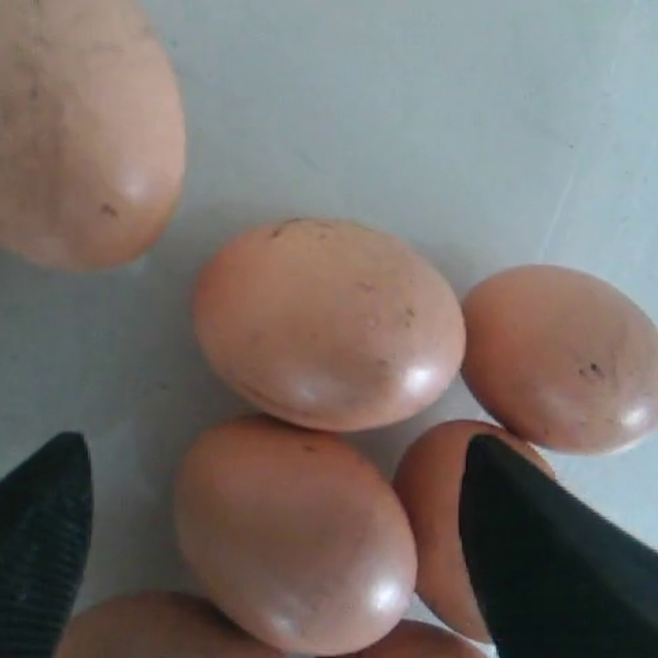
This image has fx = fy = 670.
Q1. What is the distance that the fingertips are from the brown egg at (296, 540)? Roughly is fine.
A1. 0.01 metres

